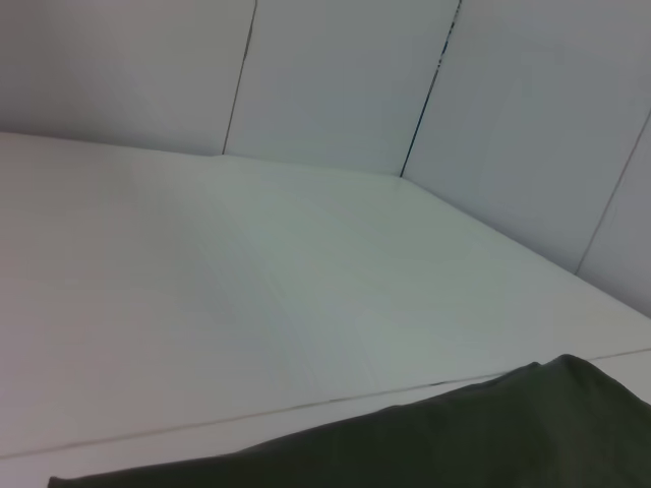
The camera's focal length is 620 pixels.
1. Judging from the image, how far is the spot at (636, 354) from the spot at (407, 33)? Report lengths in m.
Roughly 0.646 m.
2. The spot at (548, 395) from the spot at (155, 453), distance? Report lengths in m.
Roughly 0.344 m.
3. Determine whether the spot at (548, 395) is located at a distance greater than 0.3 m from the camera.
Yes.
